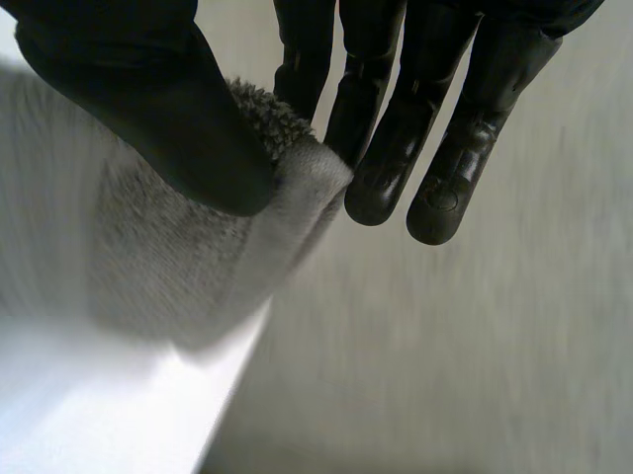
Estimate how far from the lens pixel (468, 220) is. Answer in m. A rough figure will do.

0.61 m

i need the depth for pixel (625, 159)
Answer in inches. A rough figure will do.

22 in

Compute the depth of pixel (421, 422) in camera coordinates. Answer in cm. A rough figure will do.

75 cm

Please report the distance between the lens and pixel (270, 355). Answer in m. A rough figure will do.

0.74 m

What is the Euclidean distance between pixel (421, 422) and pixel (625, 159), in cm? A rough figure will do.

56 cm

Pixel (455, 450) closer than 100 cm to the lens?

Yes

